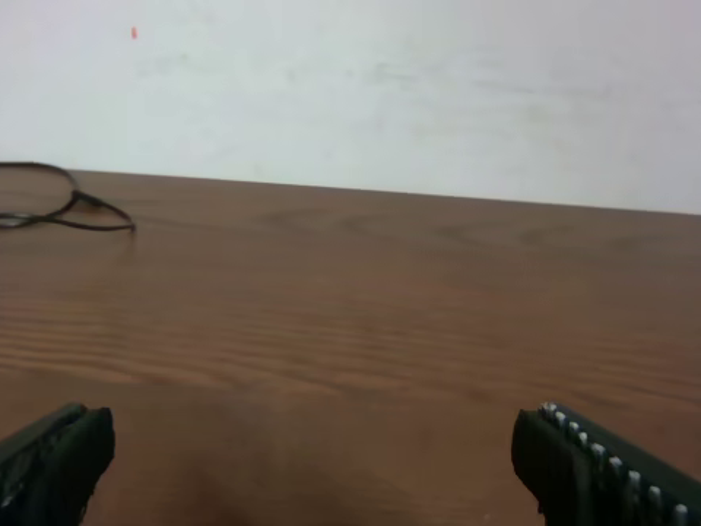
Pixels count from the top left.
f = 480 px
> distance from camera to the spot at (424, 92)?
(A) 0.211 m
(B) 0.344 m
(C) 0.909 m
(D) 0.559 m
D
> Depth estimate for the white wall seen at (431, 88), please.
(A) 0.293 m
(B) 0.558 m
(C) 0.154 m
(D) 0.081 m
B
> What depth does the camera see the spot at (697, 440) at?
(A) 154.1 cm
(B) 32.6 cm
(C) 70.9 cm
B
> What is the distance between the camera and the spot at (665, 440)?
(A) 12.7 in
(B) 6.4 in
A
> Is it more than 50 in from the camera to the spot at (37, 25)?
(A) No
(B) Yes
A
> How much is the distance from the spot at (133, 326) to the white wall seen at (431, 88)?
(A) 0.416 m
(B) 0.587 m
A
